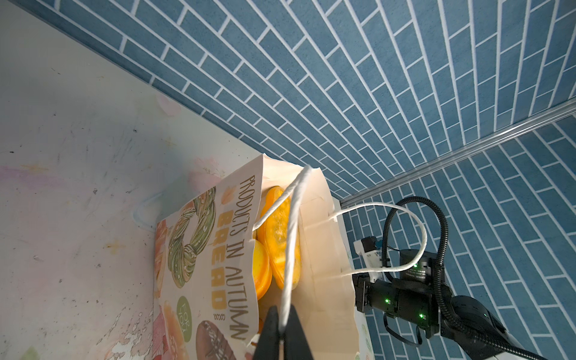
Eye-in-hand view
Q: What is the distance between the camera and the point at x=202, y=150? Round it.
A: It's 49 centimeters away.
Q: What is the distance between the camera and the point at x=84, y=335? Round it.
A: It's 25 centimeters away.
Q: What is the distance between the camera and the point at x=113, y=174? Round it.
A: It's 33 centimeters away.
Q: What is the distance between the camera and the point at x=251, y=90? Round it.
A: It's 51 centimeters away.
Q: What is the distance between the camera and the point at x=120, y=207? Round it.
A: It's 32 centimeters away.
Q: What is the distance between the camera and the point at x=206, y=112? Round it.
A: It's 55 centimeters away.
